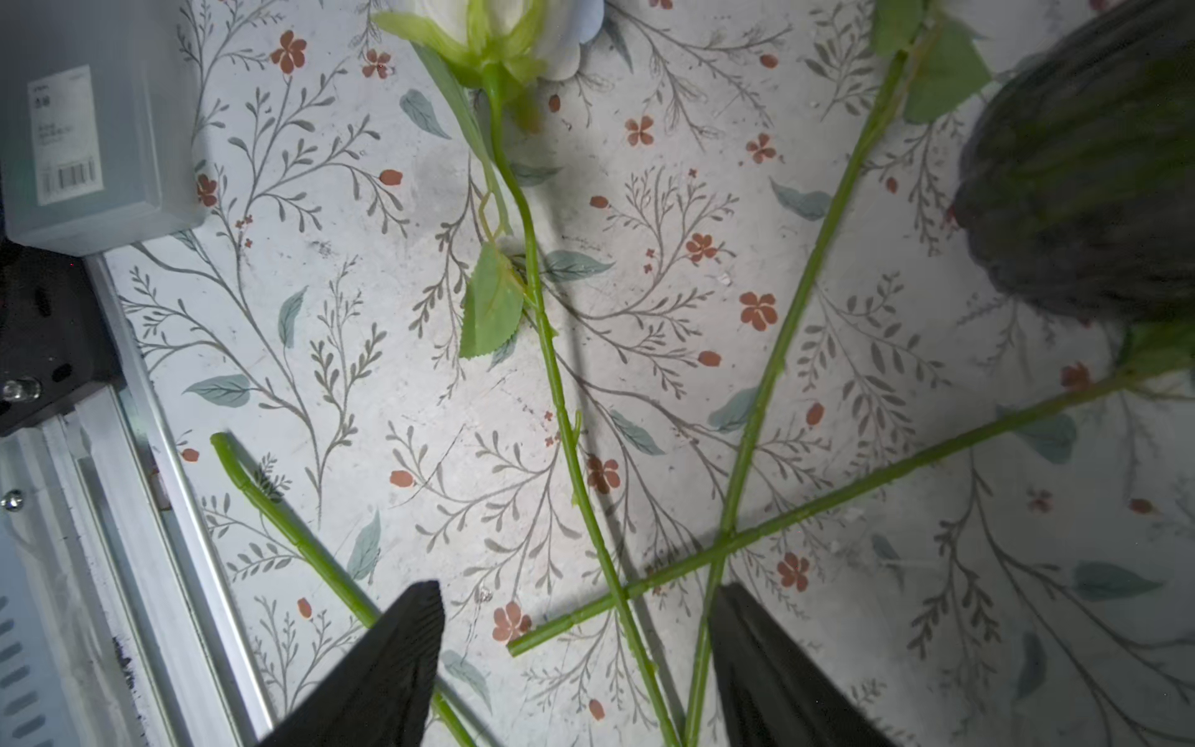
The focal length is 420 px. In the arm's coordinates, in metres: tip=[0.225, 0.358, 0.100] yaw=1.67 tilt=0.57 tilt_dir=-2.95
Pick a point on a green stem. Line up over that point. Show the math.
Green stem: pixel (492, 73)
Going straight down, the gripper lands at: (593, 521)
Error right in the picture ~ -0.037 m
Error up in the picture ~ 0.159 m
Picture right, in the arm's axes = (cos(yaw), sin(yaw)) = (cos(1.67), sin(1.67)) = (-0.099, 0.995)
Picture up, in the arm's axes = (-sin(yaw), cos(yaw)) = (-0.995, -0.099)
Move = error right * picture right + error up * picture up = -0.037 * (-0.099, 0.995) + 0.159 * (-0.995, -0.099) = (-0.155, -0.053) m
Target = tip + move = (0.225, 0.358) + (-0.155, -0.053) = (0.070, 0.305) m
Length of the move = sqrt((-0.155)**2 + (-0.053)**2) = 0.164 m
Lined up before moving (within 0.02 m)? 0.164 >= 0.02, so no
